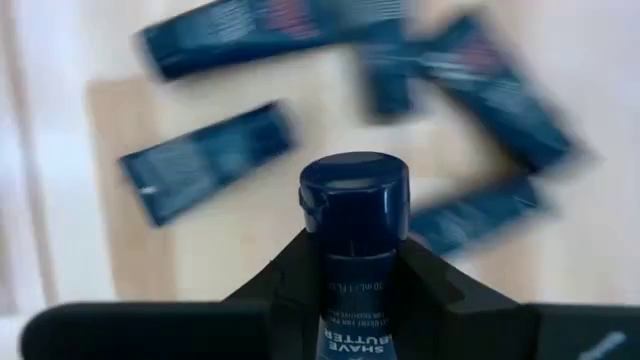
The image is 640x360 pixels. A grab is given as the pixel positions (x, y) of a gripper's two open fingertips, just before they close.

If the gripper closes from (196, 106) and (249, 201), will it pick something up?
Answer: Yes

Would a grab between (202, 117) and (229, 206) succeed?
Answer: Yes

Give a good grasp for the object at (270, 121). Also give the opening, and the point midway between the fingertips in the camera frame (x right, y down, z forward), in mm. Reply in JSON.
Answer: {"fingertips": [[186, 114], [233, 207]], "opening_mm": 58, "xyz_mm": [-62, -12, 184]}

